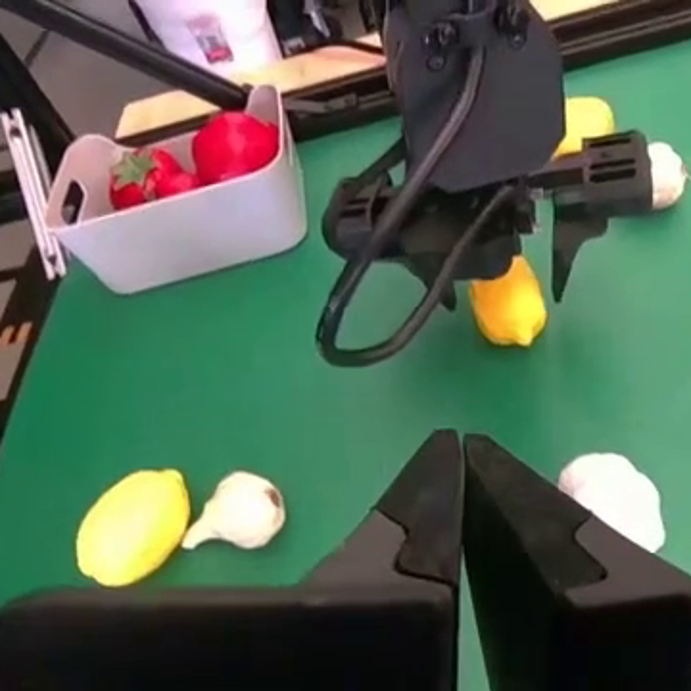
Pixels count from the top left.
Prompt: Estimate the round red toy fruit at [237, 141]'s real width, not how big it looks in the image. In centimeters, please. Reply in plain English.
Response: Close to 6.1 centimetres.

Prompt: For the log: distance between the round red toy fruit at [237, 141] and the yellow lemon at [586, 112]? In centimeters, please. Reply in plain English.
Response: About 26.0 centimetres.

